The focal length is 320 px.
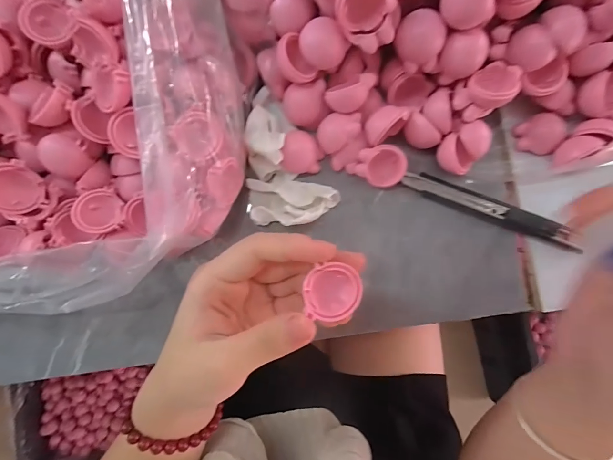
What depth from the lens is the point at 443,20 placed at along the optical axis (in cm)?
18.3

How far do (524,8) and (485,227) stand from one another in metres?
0.135

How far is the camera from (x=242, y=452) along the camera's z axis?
273mm

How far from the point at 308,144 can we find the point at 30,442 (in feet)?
3.643

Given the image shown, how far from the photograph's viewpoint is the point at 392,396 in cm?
40.6

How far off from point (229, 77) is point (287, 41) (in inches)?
1.64

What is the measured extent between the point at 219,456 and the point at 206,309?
0.159 m

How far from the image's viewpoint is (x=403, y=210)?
0.230m

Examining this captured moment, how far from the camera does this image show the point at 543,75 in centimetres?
21.1

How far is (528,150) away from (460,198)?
0.201 feet

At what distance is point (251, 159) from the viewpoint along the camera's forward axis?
0.228m

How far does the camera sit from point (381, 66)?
224mm

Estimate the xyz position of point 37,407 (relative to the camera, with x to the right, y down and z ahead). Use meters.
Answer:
(-0.707, 0.467, 0.832)

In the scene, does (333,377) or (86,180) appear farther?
(333,377)

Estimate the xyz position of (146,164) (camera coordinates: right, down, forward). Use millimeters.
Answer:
(-81, -33, 161)

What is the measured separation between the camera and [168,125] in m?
0.192

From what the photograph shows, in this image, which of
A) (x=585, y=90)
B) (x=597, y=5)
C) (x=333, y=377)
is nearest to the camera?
(x=597, y=5)

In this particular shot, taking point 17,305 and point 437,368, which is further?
point 437,368

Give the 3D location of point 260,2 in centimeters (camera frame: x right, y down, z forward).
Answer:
(-2.8, -14.1, 19.6)

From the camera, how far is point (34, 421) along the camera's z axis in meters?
0.830

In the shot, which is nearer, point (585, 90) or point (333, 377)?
point (585, 90)

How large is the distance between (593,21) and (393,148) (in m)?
0.136

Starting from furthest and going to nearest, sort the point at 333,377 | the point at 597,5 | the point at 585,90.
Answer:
1. the point at 333,377
2. the point at 585,90
3. the point at 597,5
